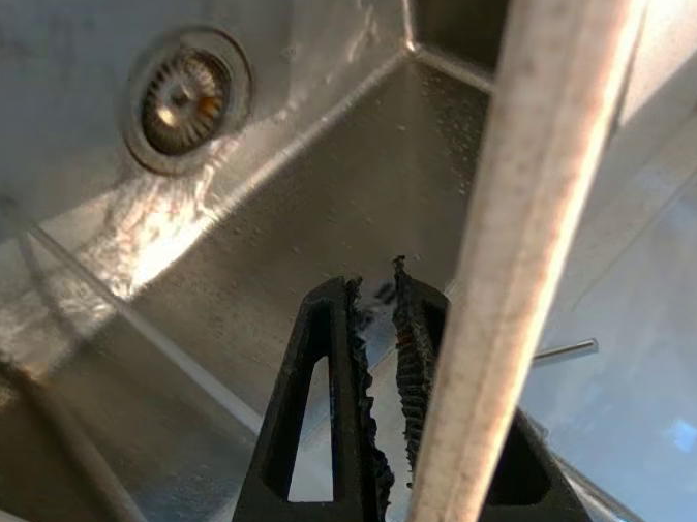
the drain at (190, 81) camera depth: 50.0cm
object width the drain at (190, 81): 11.5cm
